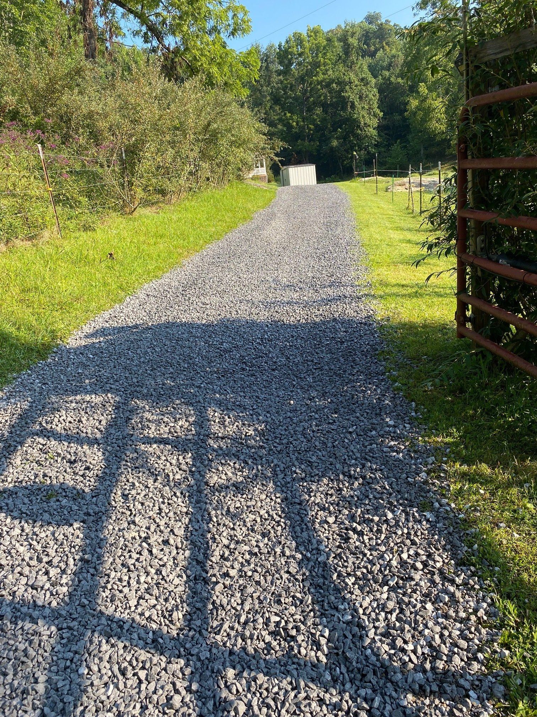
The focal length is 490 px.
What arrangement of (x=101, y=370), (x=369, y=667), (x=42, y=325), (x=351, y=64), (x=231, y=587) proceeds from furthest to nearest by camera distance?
(x=351, y=64)
(x=42, y=325)
(x=101, y=370)
(x=231, y=587)
(x=369, y=667)

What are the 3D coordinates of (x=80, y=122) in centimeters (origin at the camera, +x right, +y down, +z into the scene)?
(-489, -612, 1262)

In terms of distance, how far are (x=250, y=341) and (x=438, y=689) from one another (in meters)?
4.22

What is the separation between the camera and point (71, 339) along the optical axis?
6.05 m

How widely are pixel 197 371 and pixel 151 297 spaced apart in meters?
3.21

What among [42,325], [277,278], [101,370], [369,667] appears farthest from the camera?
[277,278]

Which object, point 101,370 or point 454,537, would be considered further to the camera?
point 101,370

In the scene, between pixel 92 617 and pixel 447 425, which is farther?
pixel 447 425

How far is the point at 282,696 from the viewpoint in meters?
1.93

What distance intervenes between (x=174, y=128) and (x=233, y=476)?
586 inches

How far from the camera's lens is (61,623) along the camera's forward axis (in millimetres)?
2281

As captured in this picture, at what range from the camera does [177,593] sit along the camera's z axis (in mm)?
2422

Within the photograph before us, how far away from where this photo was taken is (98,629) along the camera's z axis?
2.24 meters

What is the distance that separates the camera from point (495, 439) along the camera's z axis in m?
3.36

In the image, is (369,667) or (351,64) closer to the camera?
(369,667)

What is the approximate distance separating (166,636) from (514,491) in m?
2.09

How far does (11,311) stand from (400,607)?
5.96 metres

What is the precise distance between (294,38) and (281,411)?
263ft

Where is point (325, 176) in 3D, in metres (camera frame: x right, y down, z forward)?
(7.30, -23.31, 62.25)

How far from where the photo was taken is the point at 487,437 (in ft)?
11.1

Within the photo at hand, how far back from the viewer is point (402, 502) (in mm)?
2928

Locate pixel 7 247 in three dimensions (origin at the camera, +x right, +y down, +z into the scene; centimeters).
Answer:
(-460, -196, 856)

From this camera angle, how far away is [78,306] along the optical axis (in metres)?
6.99
